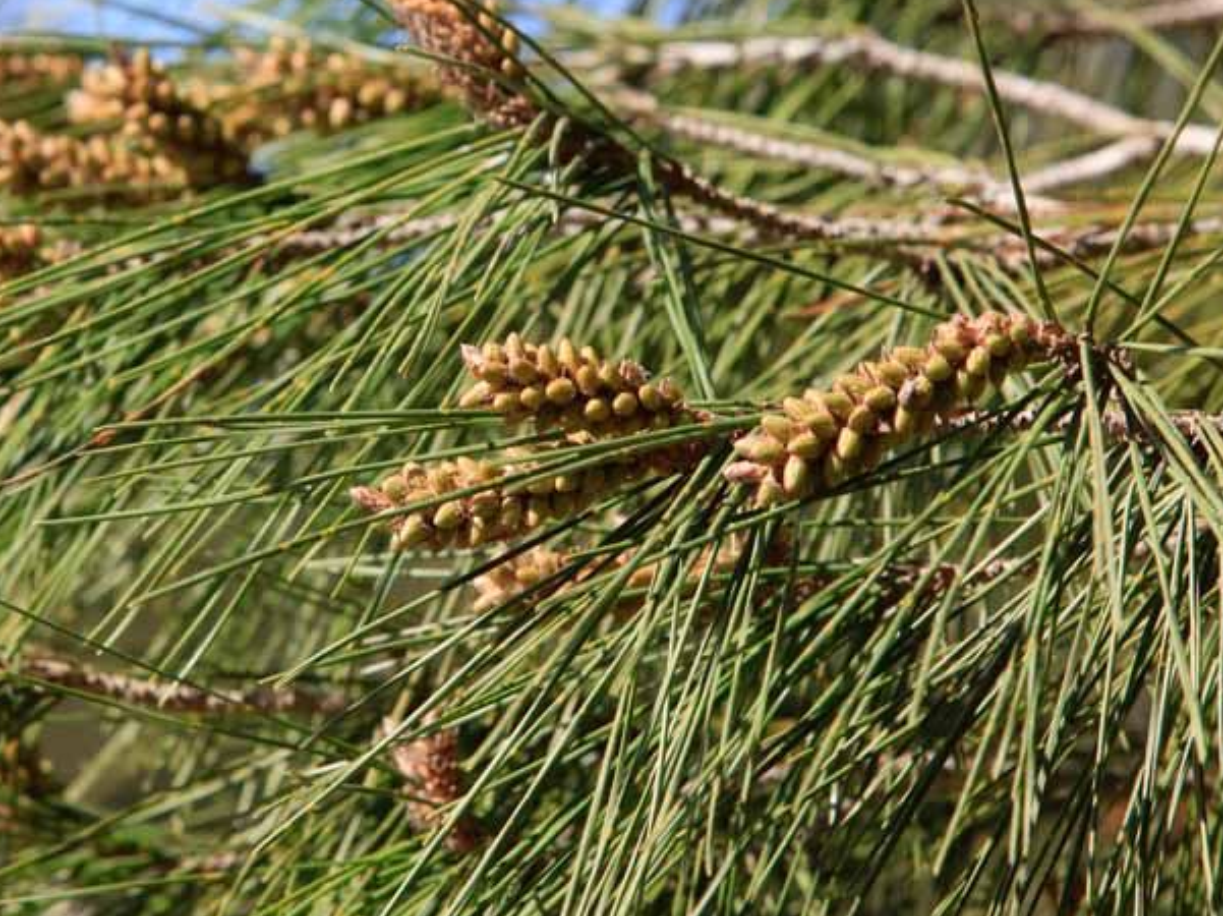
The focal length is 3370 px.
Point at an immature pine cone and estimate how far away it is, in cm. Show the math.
Pixel: (886, 404)
Edge pixels: (727, 479), (1057, 324)
Size in the image = √((1057 - 727)² + (479 - 324)²) = 365 px
Physical size ≈ 4.6 cm
Distance = focal length × physical size / size in the image = 3370 × 4.6 / 365 = 42.5 cm
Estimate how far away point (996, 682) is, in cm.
45.8
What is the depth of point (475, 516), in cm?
43.0
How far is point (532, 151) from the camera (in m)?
0.50
